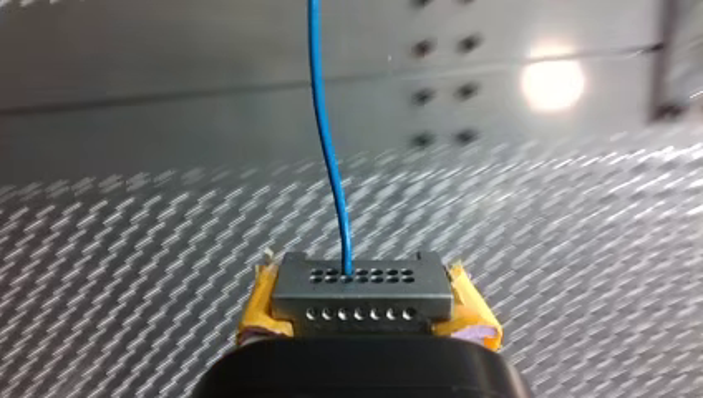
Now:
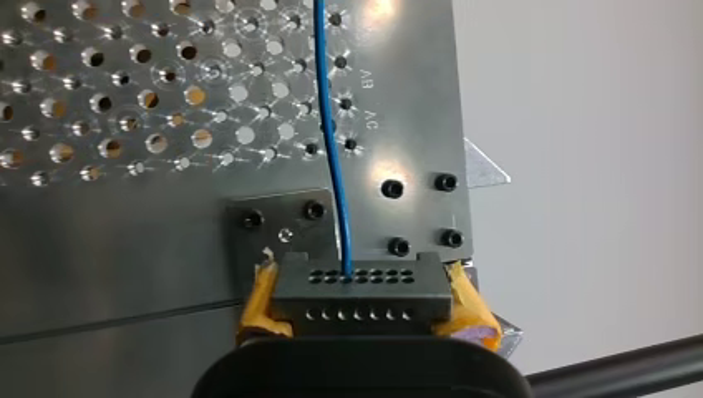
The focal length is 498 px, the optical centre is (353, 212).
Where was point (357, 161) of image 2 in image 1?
out of view
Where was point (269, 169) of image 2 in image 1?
out of view
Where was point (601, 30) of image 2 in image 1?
out of view
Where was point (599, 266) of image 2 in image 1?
out of view
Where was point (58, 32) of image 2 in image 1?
out of view
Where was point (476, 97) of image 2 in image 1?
out of view
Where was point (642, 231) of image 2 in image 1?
out of view
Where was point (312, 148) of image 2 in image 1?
out of view
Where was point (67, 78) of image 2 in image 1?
out of view
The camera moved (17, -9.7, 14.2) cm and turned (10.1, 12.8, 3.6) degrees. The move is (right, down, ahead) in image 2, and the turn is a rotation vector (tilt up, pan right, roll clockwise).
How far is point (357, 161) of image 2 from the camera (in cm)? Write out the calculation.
Same point in image 1: out of view, so can't triangulate
Depth ≈ 25.1 cm
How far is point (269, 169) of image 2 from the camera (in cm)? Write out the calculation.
Same point in image 1: out of view, so can't triangulate
Depth ≈ 24.2 cm
